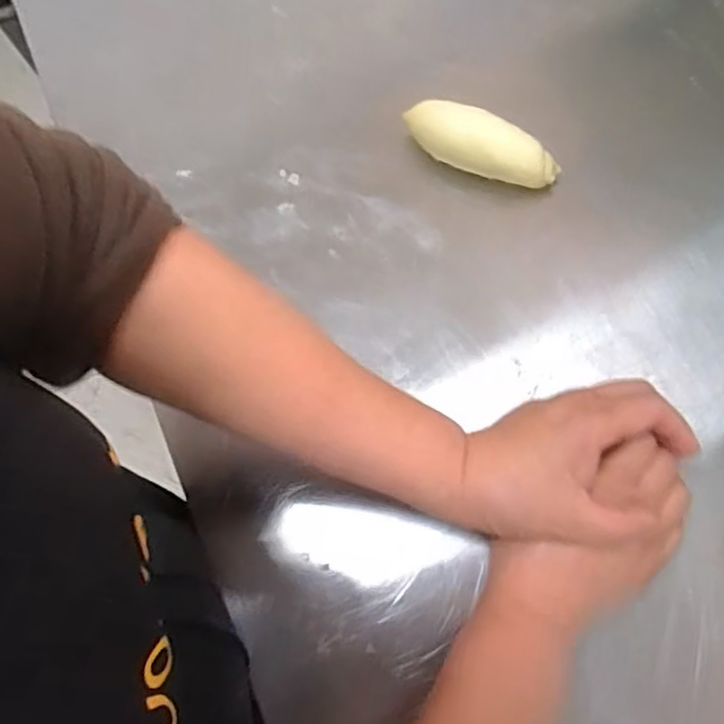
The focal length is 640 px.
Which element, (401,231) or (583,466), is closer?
(583,466)

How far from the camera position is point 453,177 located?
1.581 feet

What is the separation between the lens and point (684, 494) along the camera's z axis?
1.064ft

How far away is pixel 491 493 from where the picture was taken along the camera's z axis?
12.07 inches

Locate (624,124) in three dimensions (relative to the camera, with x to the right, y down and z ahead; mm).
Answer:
(205, -183, 480)

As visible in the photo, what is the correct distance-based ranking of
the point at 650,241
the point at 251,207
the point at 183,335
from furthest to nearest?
the point at 251,207 > the point at 650,241 > the point at 183,335

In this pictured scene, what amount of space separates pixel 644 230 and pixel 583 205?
1.94 inches

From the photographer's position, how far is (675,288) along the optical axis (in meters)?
0.419

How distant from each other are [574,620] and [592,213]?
0.295 metres

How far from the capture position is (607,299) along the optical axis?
0.426m

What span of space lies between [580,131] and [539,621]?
367 millimetres

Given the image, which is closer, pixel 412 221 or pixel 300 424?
pixel 300 424

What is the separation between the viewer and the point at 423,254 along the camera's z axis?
0.458 m

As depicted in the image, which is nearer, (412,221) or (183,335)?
(183,335)

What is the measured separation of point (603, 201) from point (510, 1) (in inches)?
8.10

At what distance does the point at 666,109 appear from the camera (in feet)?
1.571

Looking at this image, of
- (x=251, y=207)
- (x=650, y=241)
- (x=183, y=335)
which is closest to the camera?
(x=183, y=335)

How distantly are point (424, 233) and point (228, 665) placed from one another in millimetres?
299

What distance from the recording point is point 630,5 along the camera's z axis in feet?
1.723

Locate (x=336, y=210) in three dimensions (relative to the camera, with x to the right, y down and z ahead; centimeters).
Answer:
(-1.2, -10.6, 47.5)

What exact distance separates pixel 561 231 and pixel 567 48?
175 mm

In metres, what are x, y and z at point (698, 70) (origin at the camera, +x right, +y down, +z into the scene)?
(0.268, -0.231, 0.484)

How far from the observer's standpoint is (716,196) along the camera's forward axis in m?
0.441
